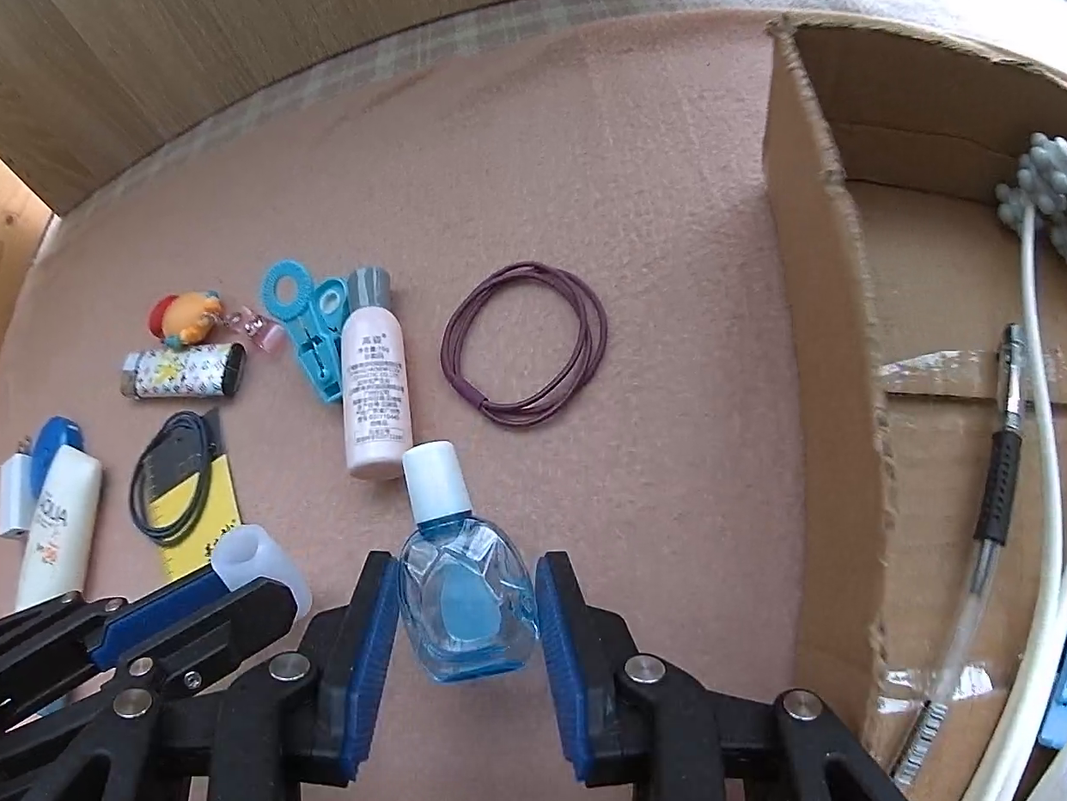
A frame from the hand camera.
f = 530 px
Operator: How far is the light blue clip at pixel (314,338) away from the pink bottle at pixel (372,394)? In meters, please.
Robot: 0.033 meters
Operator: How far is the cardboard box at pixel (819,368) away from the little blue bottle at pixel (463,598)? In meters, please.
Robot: 0.098 meters
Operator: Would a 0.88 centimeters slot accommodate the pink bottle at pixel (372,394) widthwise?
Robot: No
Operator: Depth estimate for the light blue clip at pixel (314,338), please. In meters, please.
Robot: 0.168 meters
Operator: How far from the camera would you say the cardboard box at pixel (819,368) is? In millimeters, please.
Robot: 104 millimeters
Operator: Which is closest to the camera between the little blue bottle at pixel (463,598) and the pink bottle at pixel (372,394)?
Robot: The little blue bottle
